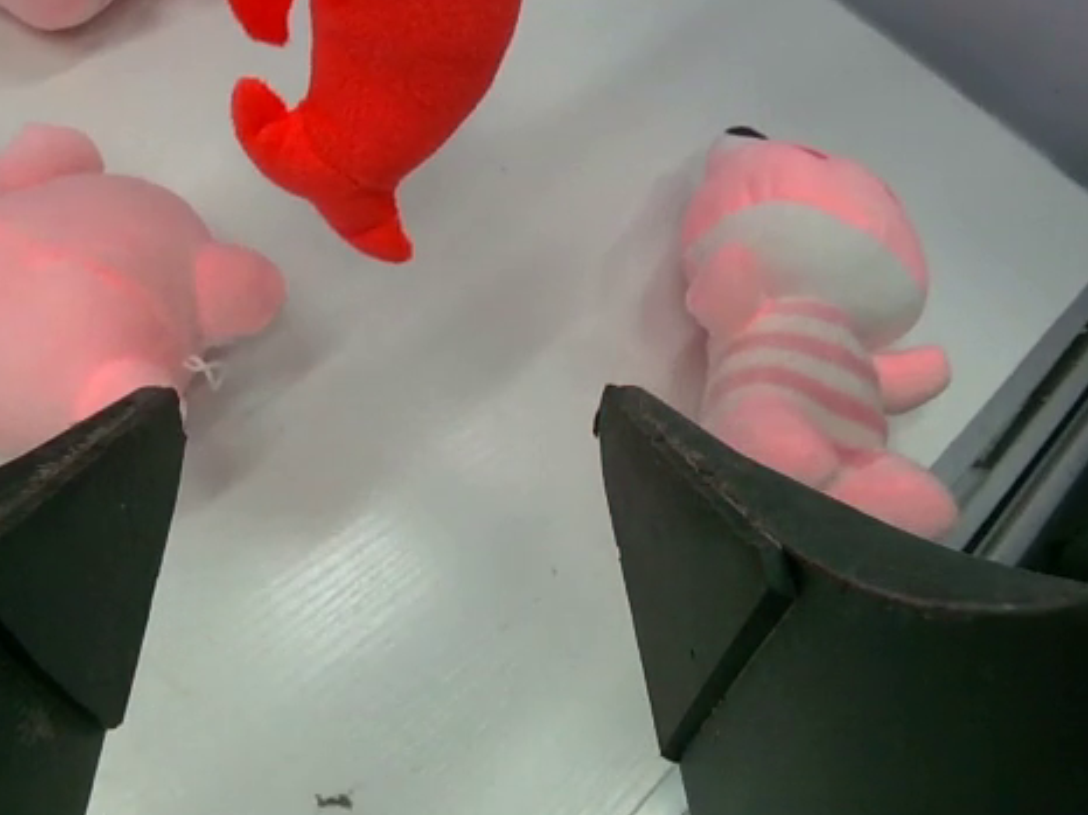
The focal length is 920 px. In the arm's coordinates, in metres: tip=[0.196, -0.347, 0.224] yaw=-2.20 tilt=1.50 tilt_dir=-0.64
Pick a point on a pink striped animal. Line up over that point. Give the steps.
Pink striped animal: pixel (806, 272)
Where the gripper would land: (331, 692)
Gap right in the picture ~ 0.177 m
Gap up in the picture ~ 0.146 m
Picture right, in the arm's axes = (cos(yaw), sin(yaw)) = (cos(-2.20), sin(-2.20)) = (-0.589, -0.808)
Picture up, in the arm's axes = (-sin(yaw), cos(yaw)) = (0.808, -0.589)
Move = gap right * picture right + gap up * picture up = 0.177 * (-0.589, -0.808) + 0.146 * (0.808, -0.589) = (0.014, -0.229) m
Goal = tip + move = (0.196, -0.347) + (0.014, -0.229) = (0.210, -0.576) m
Length of the move = sqrt(0.014**2 + (-0.229)**2) = 0.229 m
Lined up to begin with (within 0.02 m)? 0.229 >= 0.02, so no
